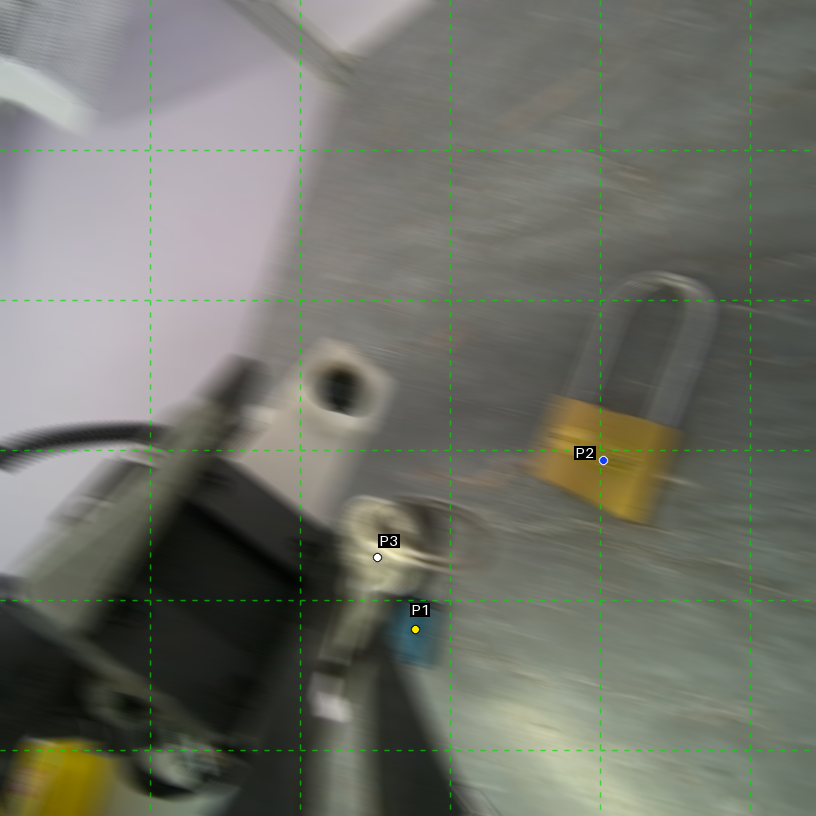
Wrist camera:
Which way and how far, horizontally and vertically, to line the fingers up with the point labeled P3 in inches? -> Right 0.3 inches, up 0.6 inches.
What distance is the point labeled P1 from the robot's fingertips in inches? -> 8.9 inches.
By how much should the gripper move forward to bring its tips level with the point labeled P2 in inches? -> 4.9 inches.
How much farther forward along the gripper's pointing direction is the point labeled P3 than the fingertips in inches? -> 0.4 inches.
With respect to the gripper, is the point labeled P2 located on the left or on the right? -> Right.
